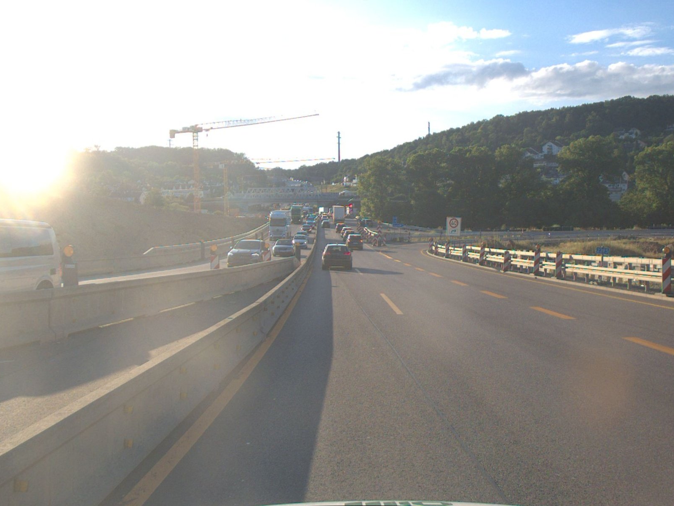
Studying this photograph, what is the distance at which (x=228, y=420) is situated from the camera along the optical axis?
243 inches

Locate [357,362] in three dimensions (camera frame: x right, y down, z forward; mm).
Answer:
(275, 1417, 9264)

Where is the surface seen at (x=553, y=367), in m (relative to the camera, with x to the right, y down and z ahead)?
(2.86, 1.44, 8.87)

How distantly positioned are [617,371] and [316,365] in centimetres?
385

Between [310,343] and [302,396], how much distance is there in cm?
390

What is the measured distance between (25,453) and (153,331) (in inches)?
376

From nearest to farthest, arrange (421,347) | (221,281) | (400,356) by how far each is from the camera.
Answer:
(400,356)
(421,347)
(221,281)

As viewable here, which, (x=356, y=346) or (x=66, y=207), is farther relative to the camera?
(x=66, y=207)

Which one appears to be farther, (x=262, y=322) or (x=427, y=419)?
(x=262, y=322)

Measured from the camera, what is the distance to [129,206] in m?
73.7

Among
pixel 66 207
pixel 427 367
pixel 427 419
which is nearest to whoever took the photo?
pixel 427 419

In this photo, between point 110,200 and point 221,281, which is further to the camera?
point 110,200

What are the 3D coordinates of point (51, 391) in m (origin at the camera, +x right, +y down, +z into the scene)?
(-3.08, 1.42, 7.50)

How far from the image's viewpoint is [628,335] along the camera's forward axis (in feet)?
38.8

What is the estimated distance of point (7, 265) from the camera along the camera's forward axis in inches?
546

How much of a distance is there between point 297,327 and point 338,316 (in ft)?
7.03

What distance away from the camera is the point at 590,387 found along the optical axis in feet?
24.7

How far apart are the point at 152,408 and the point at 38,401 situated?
7.88 feet

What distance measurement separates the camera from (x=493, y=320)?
14.5m

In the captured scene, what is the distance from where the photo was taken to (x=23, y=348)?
1040 centimetres

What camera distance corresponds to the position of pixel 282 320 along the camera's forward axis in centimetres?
1448

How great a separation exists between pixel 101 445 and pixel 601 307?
15480 mm

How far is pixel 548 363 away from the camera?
9.13 metres
